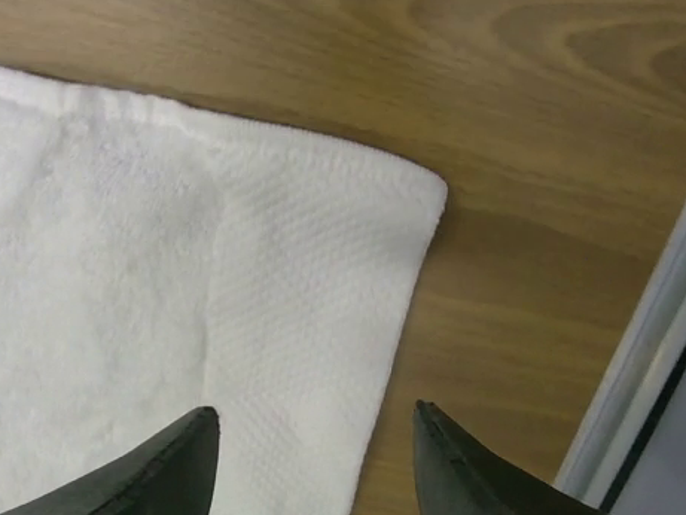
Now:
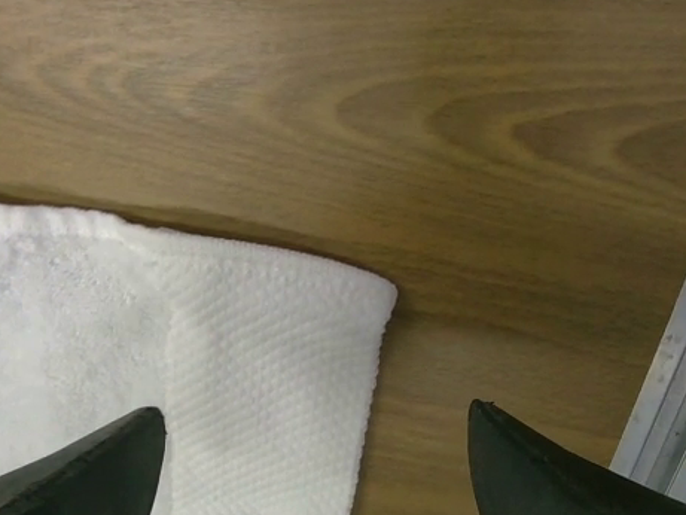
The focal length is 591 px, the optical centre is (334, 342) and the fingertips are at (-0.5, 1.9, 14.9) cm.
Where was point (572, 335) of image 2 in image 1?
[596, 234]
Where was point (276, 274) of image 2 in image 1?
[339, 165]
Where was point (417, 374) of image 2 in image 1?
[457, 268]
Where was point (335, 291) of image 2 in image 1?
[393, 184]
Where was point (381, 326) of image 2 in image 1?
[432, 221]
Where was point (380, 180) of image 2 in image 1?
[442, 80]
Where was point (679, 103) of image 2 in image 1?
out of view
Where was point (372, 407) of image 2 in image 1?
[412, 300]
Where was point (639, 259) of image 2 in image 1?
[659, 164]
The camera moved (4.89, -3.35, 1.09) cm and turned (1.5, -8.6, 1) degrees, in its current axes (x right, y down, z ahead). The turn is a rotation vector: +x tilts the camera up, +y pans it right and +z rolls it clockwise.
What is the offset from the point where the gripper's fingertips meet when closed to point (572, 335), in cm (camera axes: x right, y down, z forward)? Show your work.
In image 1: (596, 234)
Lens distortion: small
Corrected for the turn = (596, 234) rotated by (-1.5, 8.6, -1) degrees = (707, 236)
Disparity in x = 707 - 572 = 135 px
Pixels from centre = 707 - 334 = 373 px
Depth = (focal length × move right - pixels from centre × move ahead) / disparity = (591 × 4.89 - 373 × 1.09) / 135 = (2889.99 - 406.57) / 135 = 2483.42 / 135 = 18.4 cm
Right of the camera = (x - centre x) × depth / focal length = (572 - 334) × 18.4 / 591 = 7.4 cm
Down from the camera = (y - centre y) × depth / focal length = (335 - 342) × 18.4 / 591 = -0.2 cm
From the fingertips = (right, down, depth) - fingertips = (7.4, -0.2, 18.4) - (-0.5, 1.9, 14.9) = (7.9, -2.1, 3.5) cm
Between the fingers? no
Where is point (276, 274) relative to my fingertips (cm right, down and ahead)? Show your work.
In image 1: (339, 165)
Lens distortion: small
Corrected for the turn = (339, 165) rotated by (-1.5, 8.6, -1) degrees = (425, 179)
Disparity in x = 425 - 276 = 149 px
Pixels from centre = 425 - 334 = 91 px
Depth = (focal length × move right - pixels from centre × move ahead) / disparity = (591 × 4.89 - 91 × 1.09) / 149 = (2889.99 - 99.19) / 149 = 2790.8 / 149 = 18.7 cm
Right of the camera = (x - centre x) × depth / focal length = (276 - 334) × 18.7 / 591 = -1.8 cm
Down from the camera = (y - centre y) × depth / focal length = (274 - 342) × 18.7 / 591 = -2.2 cm
From the fingertips = (right, down, depth) - fingertips = (-1.8, -2.2, 18.7) - (-0.5, 1.9, 14.9) = (-1.3, -4.1, 3.8) cm
Between the fingers? no
